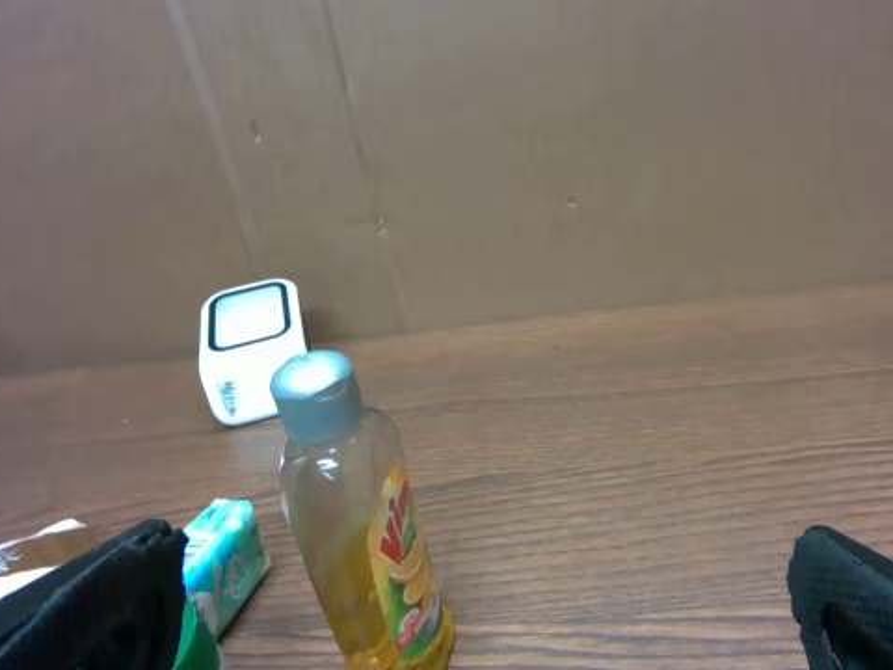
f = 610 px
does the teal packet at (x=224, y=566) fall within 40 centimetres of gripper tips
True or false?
true
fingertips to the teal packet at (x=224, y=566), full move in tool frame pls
0.150 metres left, 0.176 metres down, 0.166 metres forward
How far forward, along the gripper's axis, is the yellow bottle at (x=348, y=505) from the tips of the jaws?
0.110 metres
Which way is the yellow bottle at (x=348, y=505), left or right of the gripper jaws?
left
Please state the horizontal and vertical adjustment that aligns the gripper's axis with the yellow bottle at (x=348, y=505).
0.060 metres left, 0.086 metres down
